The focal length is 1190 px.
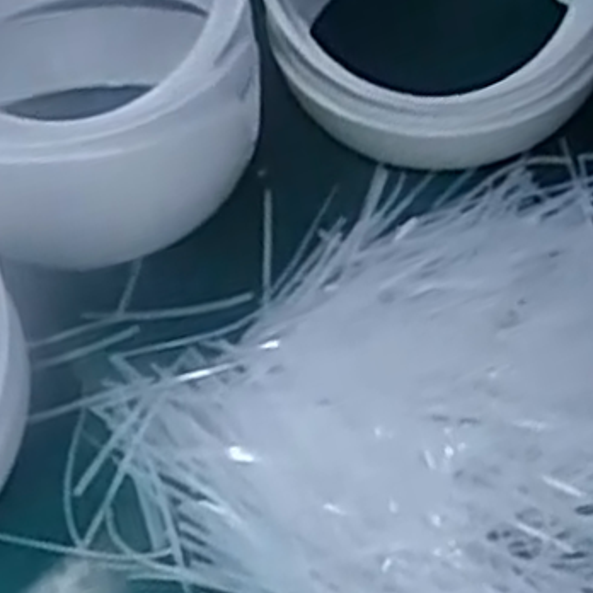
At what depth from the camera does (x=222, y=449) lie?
1.129 ft

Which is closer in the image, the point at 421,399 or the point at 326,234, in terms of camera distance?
the point at 421,399

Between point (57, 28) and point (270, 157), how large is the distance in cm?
9.1

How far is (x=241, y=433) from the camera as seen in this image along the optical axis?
0.345 meters

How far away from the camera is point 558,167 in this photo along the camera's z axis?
1.279ft

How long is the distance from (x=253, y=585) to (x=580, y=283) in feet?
0.431

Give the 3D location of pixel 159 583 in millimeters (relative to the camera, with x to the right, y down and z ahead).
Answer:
(-38, 79, 331)

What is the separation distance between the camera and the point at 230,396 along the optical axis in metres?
0.352

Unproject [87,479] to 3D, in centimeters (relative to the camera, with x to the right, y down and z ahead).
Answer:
(-6.0, 5.3, 34.8)

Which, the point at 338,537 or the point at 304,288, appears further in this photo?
the point at 304,288

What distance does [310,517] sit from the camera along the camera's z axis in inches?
12.86

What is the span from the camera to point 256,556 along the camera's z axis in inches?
12.89

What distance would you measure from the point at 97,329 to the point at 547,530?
0.151m

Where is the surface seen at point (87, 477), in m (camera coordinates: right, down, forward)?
(-0.060, 0.052, 0.349)

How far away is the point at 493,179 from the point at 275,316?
8.8 centimetres

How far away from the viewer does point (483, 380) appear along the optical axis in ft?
1.124

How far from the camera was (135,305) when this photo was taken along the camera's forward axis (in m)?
0.380

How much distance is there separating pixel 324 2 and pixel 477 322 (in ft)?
0.518

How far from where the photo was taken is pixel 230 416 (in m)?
0.348

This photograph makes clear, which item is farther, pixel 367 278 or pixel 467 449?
pixel 367 278

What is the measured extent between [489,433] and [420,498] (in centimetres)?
2.7
